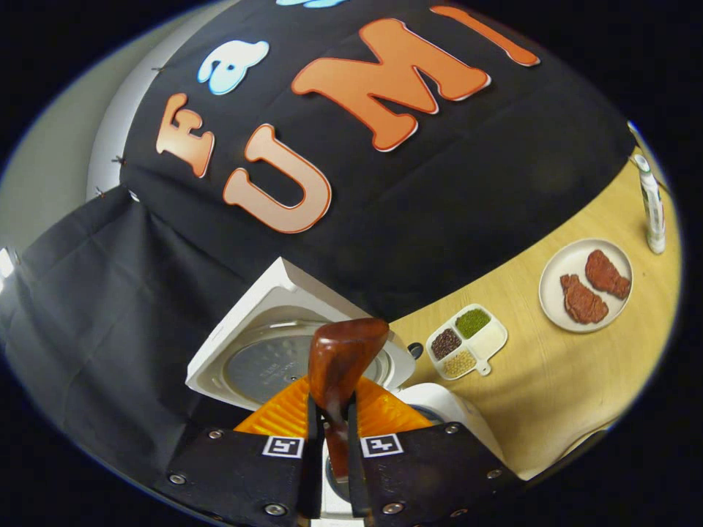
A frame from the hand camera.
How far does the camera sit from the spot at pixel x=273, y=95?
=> Depth: 39.3 cm.
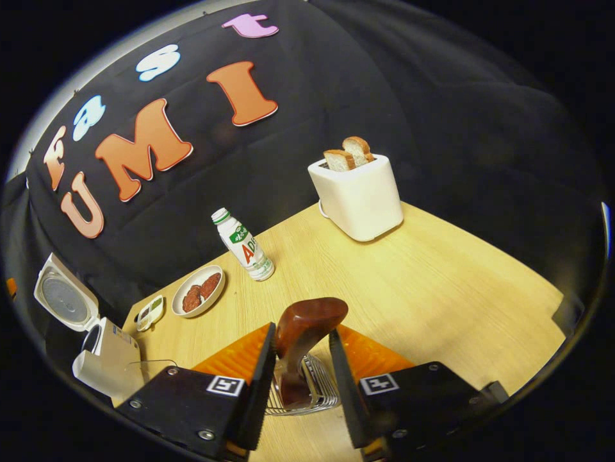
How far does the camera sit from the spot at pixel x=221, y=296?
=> Depth: 45.7 cm.
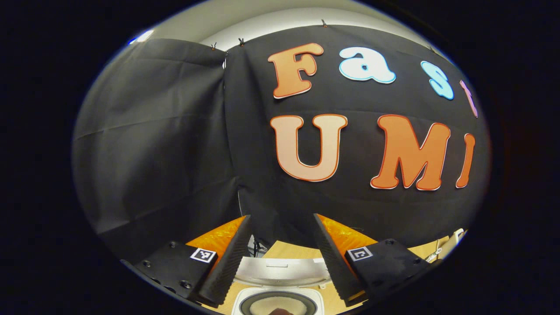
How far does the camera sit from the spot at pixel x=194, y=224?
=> Depth: 53.2 cm.
